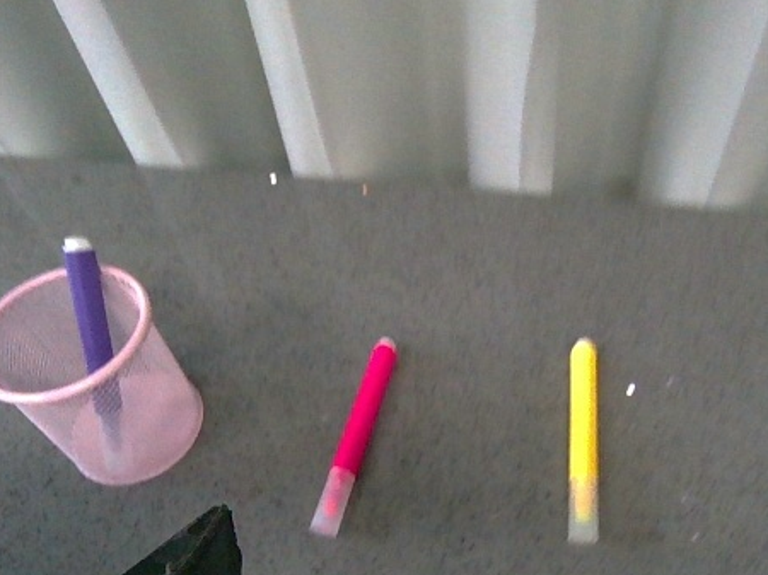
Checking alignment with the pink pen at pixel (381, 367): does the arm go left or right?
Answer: left
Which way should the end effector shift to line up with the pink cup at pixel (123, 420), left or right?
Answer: left
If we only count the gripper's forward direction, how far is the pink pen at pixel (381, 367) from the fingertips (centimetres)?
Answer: 28.9
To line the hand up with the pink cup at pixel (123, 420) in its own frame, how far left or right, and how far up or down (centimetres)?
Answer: left: 17.7, down: 12.5
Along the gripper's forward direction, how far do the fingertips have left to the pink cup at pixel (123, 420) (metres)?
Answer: 0.215
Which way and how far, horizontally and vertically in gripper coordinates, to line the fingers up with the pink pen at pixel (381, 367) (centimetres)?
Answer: left: 5.0, down: 13.5
